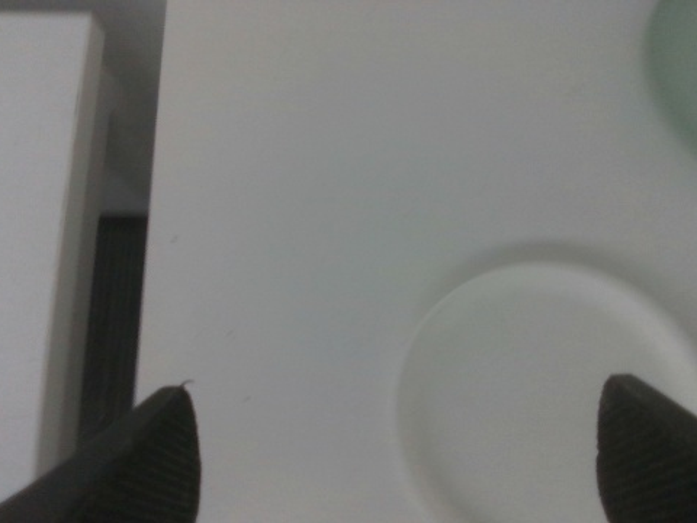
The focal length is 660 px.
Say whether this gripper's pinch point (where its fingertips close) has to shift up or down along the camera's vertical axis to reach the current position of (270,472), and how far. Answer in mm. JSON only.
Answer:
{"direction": "down", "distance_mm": 98}

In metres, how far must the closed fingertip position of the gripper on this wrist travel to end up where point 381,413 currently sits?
0.298

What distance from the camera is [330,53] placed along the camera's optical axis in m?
0.478

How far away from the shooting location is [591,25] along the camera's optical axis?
18.63 inches

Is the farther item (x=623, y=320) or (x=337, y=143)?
(x=337, y=143)

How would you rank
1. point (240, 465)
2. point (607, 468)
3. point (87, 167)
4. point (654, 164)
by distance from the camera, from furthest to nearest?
point (87, 167), point (654, 164), point (240, 465), point (607, 468)

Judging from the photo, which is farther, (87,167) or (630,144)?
(87,167)

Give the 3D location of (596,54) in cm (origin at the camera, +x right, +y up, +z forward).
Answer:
(17.7, 14.8, 46.7)

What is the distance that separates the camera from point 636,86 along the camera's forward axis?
0.458 metres

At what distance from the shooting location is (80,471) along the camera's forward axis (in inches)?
3.52

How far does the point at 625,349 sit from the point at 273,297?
0.227 m

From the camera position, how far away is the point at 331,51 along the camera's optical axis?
1.571 ft

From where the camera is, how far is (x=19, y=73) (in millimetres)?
491

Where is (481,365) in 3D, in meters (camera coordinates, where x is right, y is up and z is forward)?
(0.084, -0.066, 0.413)

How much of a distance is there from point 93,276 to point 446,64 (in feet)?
0.998

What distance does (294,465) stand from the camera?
0.406 m

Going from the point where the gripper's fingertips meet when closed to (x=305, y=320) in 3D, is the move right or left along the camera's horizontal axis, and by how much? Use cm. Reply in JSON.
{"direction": "left", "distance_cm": 3.6}

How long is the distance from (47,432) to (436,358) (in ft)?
0.822

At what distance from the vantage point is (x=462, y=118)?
460 mm

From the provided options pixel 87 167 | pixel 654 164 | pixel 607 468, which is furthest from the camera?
pixel 87 167

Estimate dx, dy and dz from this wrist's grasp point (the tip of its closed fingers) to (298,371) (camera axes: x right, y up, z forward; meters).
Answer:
(-0.040, -0.039, 0.301)

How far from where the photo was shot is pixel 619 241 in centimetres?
43.0

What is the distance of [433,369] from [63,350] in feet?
0.802

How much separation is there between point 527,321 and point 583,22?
0.226m

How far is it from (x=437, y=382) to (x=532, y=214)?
0.130m

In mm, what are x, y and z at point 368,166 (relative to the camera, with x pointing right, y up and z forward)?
(14, 66, 455)

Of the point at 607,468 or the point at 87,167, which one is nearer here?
the point at 607,468
